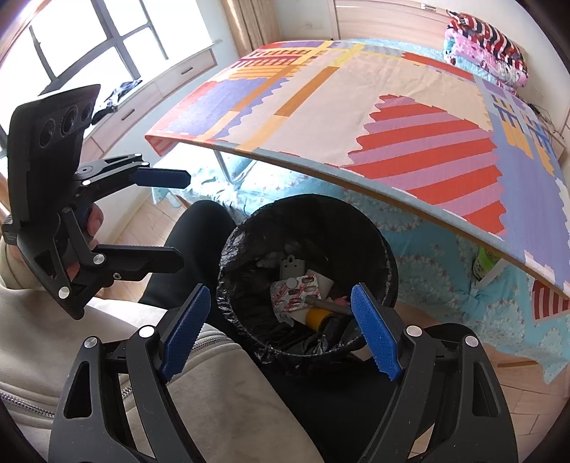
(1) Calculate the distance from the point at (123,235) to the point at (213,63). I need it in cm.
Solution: About 149.5 centimetres
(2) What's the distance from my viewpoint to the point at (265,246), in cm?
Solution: About 35.1 centimetres
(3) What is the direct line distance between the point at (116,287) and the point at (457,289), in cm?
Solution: About 158.3 centimetres
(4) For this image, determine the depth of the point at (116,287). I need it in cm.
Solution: About 102.9 centimetres
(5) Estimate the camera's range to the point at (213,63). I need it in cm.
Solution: About 129.6 centimetres
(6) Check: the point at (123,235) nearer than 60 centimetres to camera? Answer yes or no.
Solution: No
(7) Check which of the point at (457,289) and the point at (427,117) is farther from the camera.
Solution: The point at (457,289)
